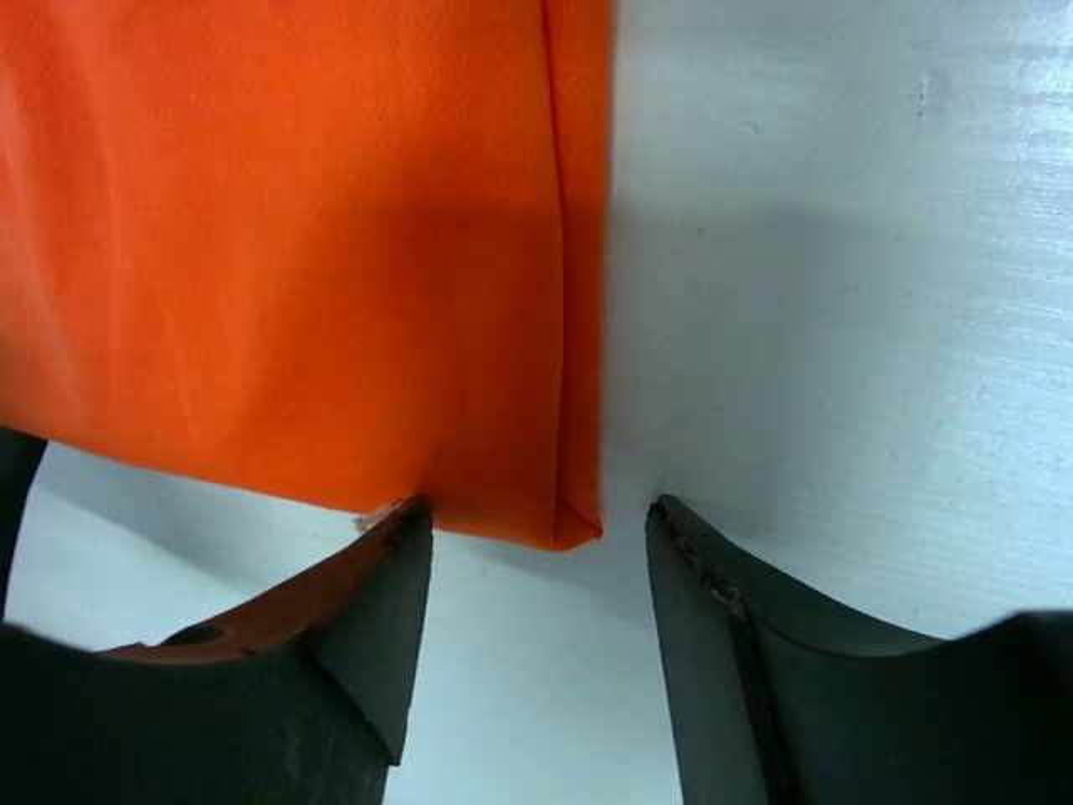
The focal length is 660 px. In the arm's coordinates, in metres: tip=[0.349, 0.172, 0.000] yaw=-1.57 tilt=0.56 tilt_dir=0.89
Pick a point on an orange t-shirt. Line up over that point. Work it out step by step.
Orange t-shirt: pixel (285, 252)
Where the gripper would land: (535, 504)
Gap right in the image ≈ -0.058 m
Gap up in the image ≈ 0.052 m
Image right, in the arm's axes = (cos(yaw), sin(yaw)) = (cos(-1.57), sin(-1.57)) = (0.001, -1.000)
Image up, in the arm's axes = (-sin(yaw), cos(yaw)) = (1.000, 0.001)
Move = gap right × image right + gap up × image up = -0.058 × (0.001, -1.000) + 0.052 × (1.000, 0.001) = (0.052, 0.058) m
Target = tip + move = (0.349, 0.172) + (0.052, 0.058) = (0.401, 0.230) m
Distance to move = √(0.052² + 0.058²) = 0.078 m
Lined up already (within 0.02 m)? 0.078 ≥ 0.02, so no
